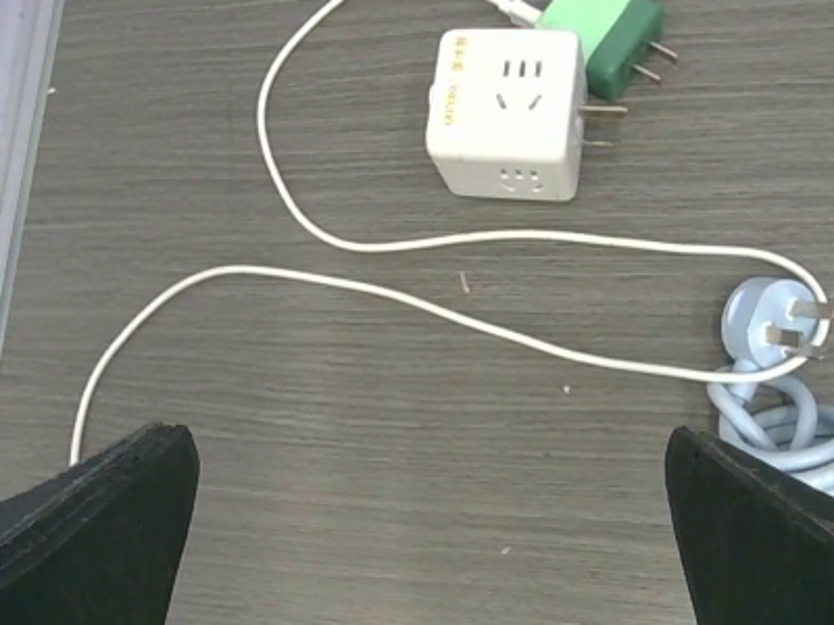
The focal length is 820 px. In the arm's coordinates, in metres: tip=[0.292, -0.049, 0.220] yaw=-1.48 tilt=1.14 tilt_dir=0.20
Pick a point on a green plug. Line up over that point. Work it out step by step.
Green plug: at (616, 19)
Going straight down, the gripper lands at: (543, 505)
Error right in the image ≈ 0.041 m
Error up in the image ≈ 0.201 m
Image right, in the arm's axes = (cos(yaw), sin(yaw)) = (cos(-1.48), sin(-1.48)) = (0.091, -0.996)
Image up, in the arm's axes = (-sin(yaw), cos(yaw)) = (0.996, 0.091)
Move = error right * image right + error up * image up = 0.041 * (0.091, -0.996) + 0.201 * (0.996, 0.091) = (0.204, -0.023) m
Goal = tip + move = (0.292, -0.049) + (0.204, -0.023) = (0.496, -0.072) m
Length of the move = sqrt(0.204^2 + (-0.023)^2) = 0.205 m
Already lined up (within 0.02 m)? 0.205 >= 0.02, so no
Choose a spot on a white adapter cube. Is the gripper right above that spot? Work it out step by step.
White adapter cube: at (509, 86)
Going straight down, the gripper lands at: (543, 505)
Error right in the image ≈ -0.002 m
Error up in the image ≈ 0.158 m
Image right, in the arm's axes = (cos(yaw), sin(yaw)) = (cos(-1.48), sin(-1.48)) = (0.091, -0.996)
Image up, in the arm's axes = (-sin(yaw), cos(yaw)) = (0.996, 0.091)
Move = error right * image right + error up * image up = -0.002 * (0.091, -0.996) + 0.158 * (0.996, 0.091) = (0.157, 0.016) m
Goal = tip + move = (0.292, -0.049) + (0.157, 0.016) = (0.449, -0.033) m
Length of the move = sqrt(0.157^2 + 0.016^2) = 0.158 m
Lined up (within 0.02 m)? 0.158 >= 0.02, so no
